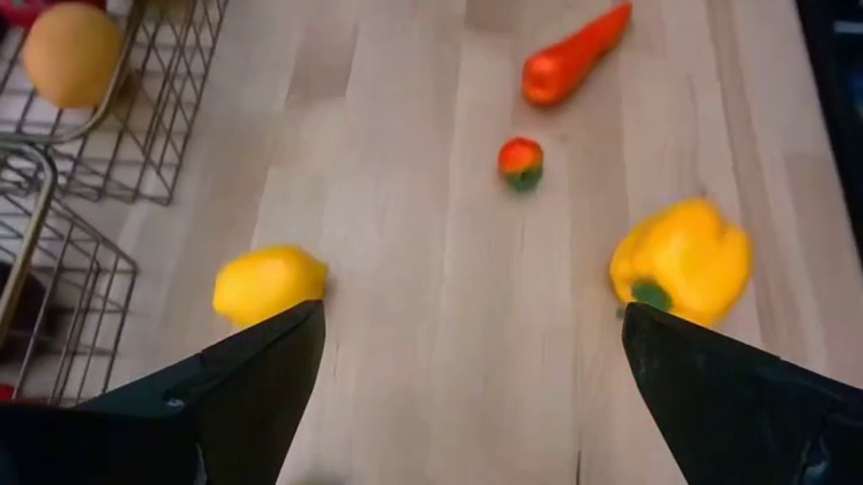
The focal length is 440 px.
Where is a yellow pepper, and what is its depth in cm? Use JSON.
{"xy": [681, 260], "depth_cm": 25.5}
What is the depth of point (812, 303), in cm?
32.7
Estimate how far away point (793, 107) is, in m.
0.388
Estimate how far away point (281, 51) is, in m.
0.374
